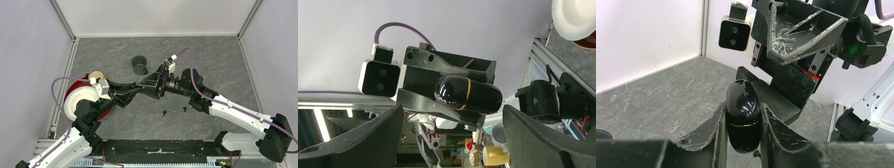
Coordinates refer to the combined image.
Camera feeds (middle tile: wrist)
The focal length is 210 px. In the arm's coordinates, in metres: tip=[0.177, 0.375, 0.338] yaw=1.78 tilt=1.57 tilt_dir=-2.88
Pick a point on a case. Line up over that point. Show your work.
Case: at (467, 95)
Where the gripper would land: (455, 107)
Offset right in the picture ≈ 0.023 m
Offset up in the picture ≈ -0.005 m (measured parallel to the ground, though from here the point appears above the landing spot)
Picture right, in the arm's axes = (cos(yaw), sin(yaw)) = (cos(1.78), sin(1.78)) = (-0.208, 0.978)
Picture up, in the arm's axes = (-sin(yaw), cos(yaw)) = (-0.978, -0.208)
Move = offset right × picture right + offset up × picture up = 0.023 × (-0.208, 0.978) + (-0.005) × (-0.978, -0.208) = (0.000, 0.024) m
New position = tip + move = (0.177, 0.375) + (0.000, 0.024) = (0.177, 0.399) m
Distance to move = √(0.000² + 0.024²) = 0.024 m
Lined up before moving (within 0.02 m)? 0.024 ≥ 0.02, so no
